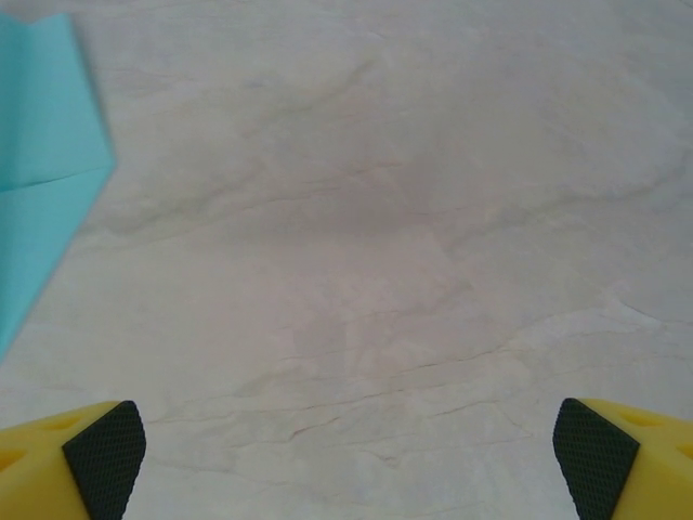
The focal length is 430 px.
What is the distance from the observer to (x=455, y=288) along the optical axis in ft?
0.792

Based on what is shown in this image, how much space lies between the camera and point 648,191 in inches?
10.18

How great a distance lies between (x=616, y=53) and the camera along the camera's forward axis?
0.901ft

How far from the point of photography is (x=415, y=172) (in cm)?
25.3

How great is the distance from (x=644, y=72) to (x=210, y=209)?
11.36 inches

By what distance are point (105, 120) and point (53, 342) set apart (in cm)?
12.9

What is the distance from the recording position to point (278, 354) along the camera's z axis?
0.230 m

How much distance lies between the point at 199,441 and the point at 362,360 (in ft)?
0.311

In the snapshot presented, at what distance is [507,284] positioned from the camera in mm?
243

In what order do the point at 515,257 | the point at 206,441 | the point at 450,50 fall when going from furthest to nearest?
the point at 450,50 > the point at 515,257 > the point at 206,441

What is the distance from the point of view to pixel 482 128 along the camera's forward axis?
10.24 inches

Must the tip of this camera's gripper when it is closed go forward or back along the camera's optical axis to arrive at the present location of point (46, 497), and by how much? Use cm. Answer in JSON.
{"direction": "back", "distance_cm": 2.7}

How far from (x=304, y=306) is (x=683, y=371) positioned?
218 mm

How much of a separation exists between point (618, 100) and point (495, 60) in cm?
8.3

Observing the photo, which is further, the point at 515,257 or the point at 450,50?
the point at 450,50

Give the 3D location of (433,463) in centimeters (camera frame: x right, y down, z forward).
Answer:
(4.9, 10.7, 22.4)

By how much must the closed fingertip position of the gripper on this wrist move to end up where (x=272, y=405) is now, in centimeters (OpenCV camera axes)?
(-3.8, 4.1, 13.2)

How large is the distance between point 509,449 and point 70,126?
1.009 feet

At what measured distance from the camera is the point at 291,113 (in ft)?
0.838

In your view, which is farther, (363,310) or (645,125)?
(645,125)

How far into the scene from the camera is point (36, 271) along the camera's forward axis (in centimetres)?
23.1

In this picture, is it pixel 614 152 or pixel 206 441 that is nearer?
pixel 206 441

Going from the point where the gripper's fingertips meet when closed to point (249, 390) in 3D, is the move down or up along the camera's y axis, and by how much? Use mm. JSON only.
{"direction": "down", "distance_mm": 33}

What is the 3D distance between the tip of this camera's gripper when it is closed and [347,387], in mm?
140

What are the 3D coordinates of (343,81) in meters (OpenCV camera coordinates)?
(0.002, -0.111, 0.261)

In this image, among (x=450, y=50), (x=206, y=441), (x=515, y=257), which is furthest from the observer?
(x=450, y=50)

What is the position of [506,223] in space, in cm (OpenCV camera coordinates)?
(9.7, -2.2, 25.0)
